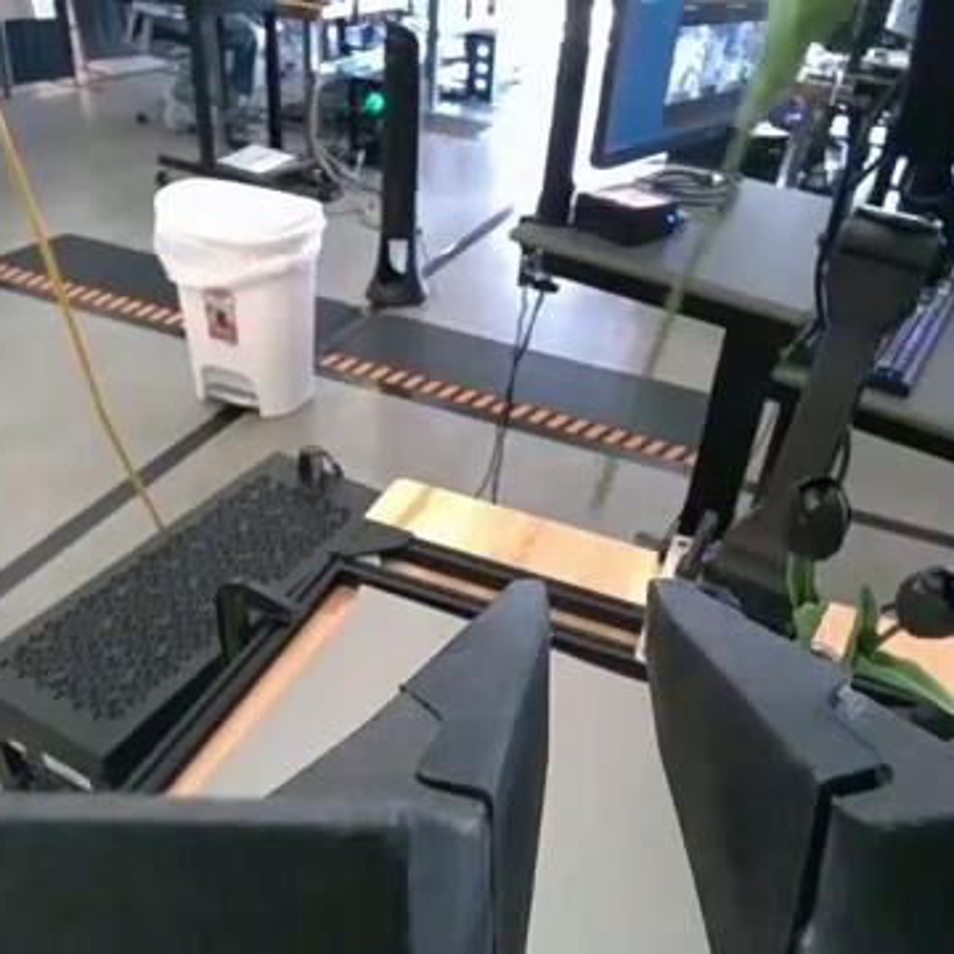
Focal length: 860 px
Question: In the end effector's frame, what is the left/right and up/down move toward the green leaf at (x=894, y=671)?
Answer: right: 19.3 cm, then down: 20.0 cm

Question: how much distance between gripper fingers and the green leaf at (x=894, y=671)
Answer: around 41.6 cm

